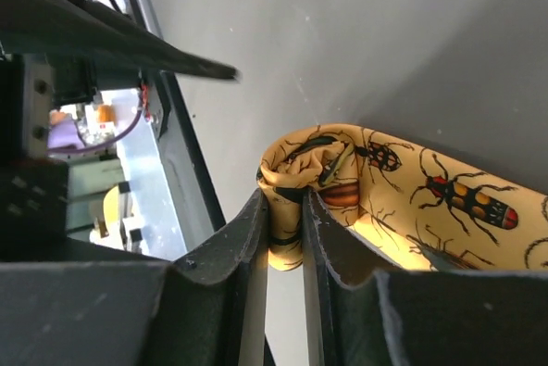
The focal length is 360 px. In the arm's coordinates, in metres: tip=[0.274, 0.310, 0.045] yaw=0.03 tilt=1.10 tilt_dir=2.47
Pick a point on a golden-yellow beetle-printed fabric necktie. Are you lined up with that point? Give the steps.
Golden-yellow beetle-printed fabric necktie: pixel (439, 213)
Spot straight below the gripper: (345, 181)
Gap right in the picture ≈ 0.055 m
Gap up in the picture ≈ 0.007 m, ignoring height (the point only appears below the landing spot because of the viewpoint)
Picture right, in the arm's axes = (cos(yaw), sin(yaw)) = (cos(0.03), sin(0.03)) = (1.000, 0.030)
Picture up, in the arm's axes = (-sin(yaw), cos(yaw)) = (-0.030, 1.000)
Move = gap right · picture right + gap up · picture up = 0.055 · (1.000, 0.030) + 0.007 · (-0.030, 1.000) = (0.055, 0.009) m
Target = tip + move = (0.274, 0.310) + (0.055, 0.009) = (0.329, 0.319) m
Distance to move = √(0.055² + 0.009²) = 0.056 m
Lined up (within 0.02 m)? 0.056 ≥ 0.02, so no
